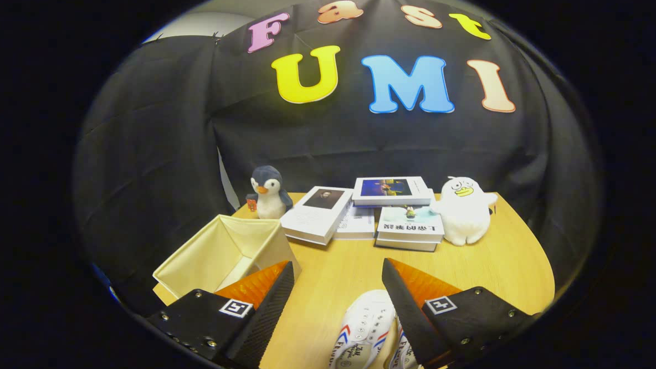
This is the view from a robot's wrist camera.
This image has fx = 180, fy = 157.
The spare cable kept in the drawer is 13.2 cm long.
Going by depth from the camera, is the spot at column 375, row 100 the nearer one relative to the storage box located at column 221, row 257? -> Nope
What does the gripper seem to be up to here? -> Probably picking up or tidying tabletop items
Quick one: depth of the white duck plush located at column 465, row 210? (in cm) -> 34.2 centimetres
Please compare the spot at column 379, row 67 and the desk located at column 337, row 263 and say which is nearer to the camera. -> The desk located at column 337, row 263
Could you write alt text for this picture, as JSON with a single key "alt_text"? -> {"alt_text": "Fisheye view of a two-jawed gripper over a wooden table with books, plush toys and an open box, in front of a black cloth with colorful letters."}
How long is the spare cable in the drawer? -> 13.2 cm
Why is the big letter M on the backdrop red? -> The big letter M is actually blue, not red.
Measure how far the desk located at column 337, row 263 and the spot at column 376, row 127 are from each other. (in cm) -> 60.3 centimetres
